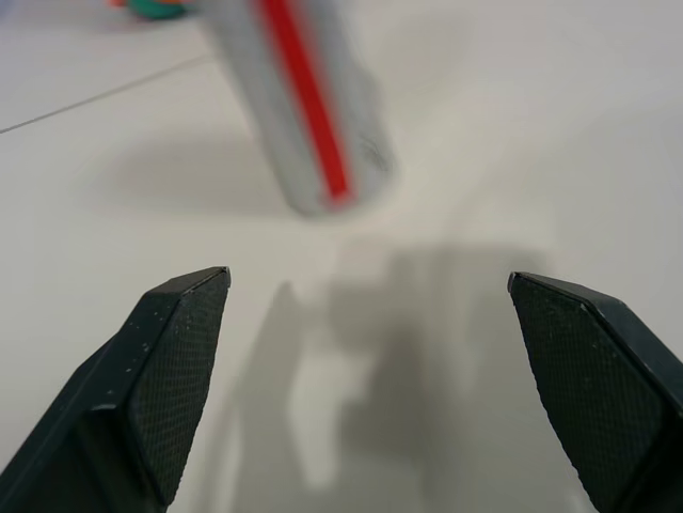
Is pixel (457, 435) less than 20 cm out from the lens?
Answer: Yes.
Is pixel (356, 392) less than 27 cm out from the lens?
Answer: Yes.
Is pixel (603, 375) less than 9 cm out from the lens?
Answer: Yes.
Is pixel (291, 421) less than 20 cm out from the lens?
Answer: Yes.
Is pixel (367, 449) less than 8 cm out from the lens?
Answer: No.
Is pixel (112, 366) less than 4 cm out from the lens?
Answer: No.
